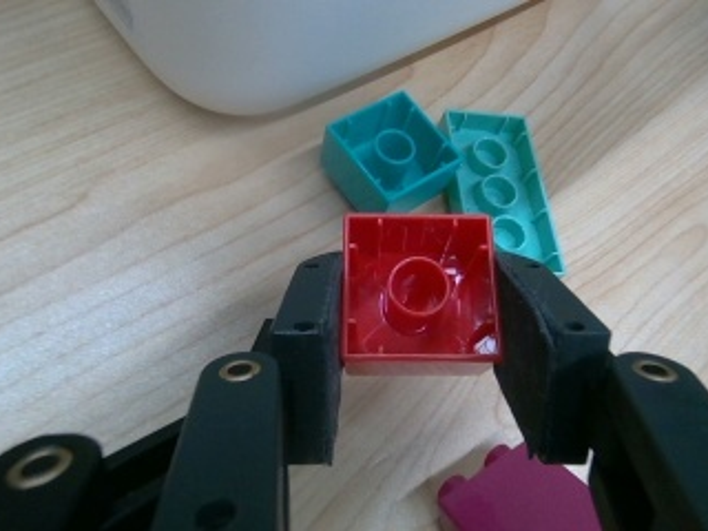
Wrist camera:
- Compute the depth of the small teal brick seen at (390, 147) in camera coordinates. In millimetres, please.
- 154 mm
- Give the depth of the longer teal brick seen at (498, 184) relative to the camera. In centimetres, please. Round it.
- 16 cm
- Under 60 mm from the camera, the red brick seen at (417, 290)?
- no
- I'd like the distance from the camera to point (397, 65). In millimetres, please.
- 192 mm
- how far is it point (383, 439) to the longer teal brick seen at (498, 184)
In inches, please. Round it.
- 4 in
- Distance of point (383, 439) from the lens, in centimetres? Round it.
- 13 cm
